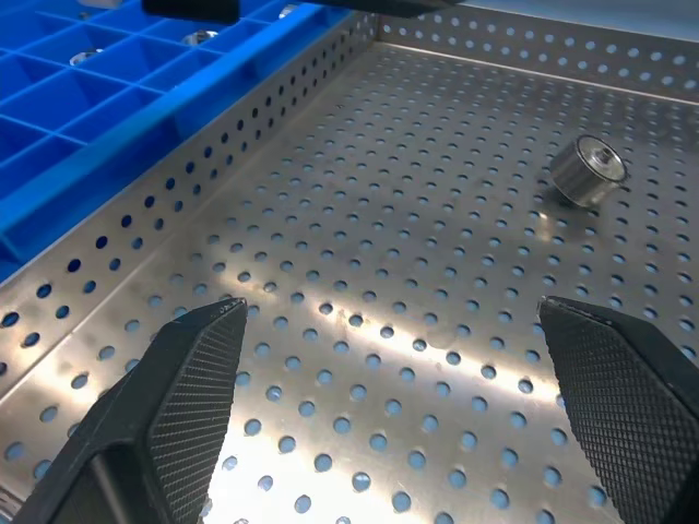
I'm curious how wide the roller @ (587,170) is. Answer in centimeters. Just about 4.2 centimeters.
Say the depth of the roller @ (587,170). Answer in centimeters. About 25.7 centimeters.
